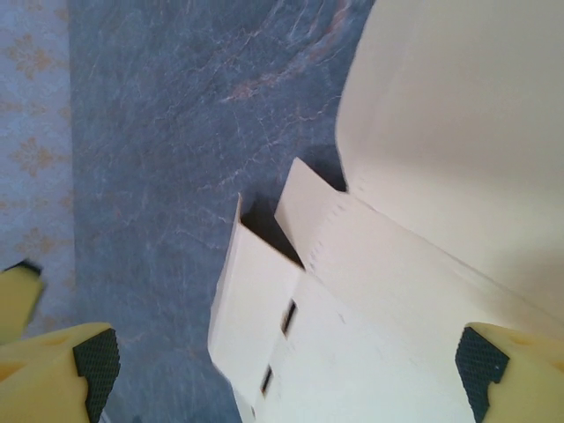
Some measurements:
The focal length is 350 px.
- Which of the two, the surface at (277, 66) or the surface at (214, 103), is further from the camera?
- the surface at (214, 103)
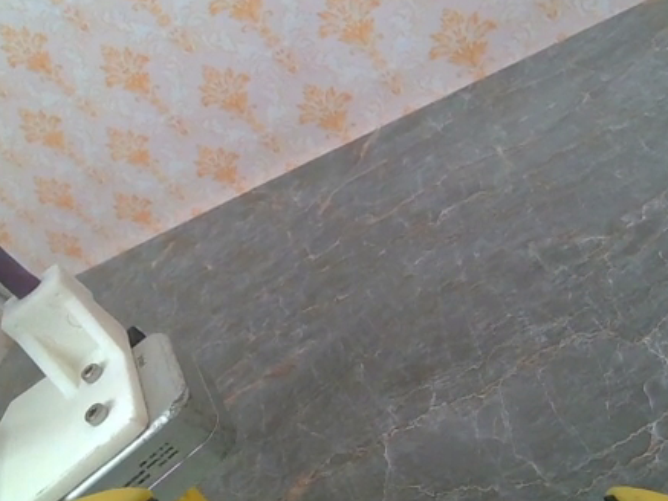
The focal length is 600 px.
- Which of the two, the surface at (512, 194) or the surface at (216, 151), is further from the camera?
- the surface at (216, 151)
